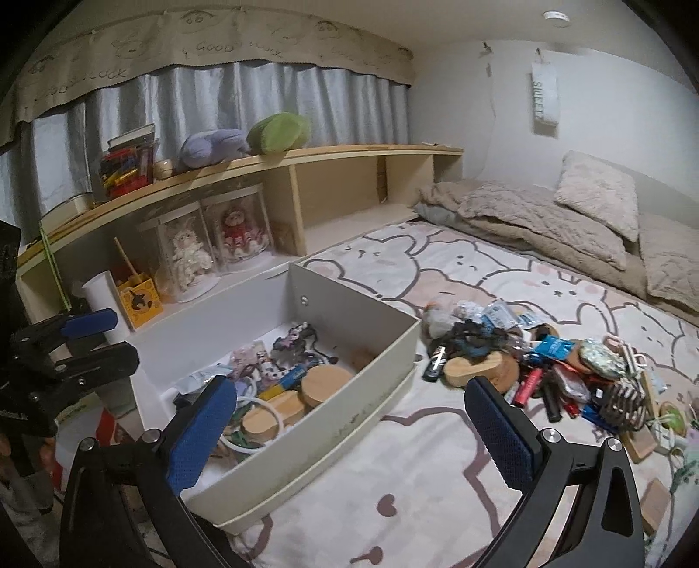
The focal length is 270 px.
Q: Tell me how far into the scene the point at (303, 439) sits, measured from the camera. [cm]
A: ~20.6 centimeters
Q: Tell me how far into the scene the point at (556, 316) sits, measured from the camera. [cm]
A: ~48.3 centimeters
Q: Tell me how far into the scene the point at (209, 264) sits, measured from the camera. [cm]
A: ~60.4 centimeters
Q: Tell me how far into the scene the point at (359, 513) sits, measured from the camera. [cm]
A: ~21.6 centimeters
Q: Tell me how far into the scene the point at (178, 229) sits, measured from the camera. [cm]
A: ~52.7 centimeters
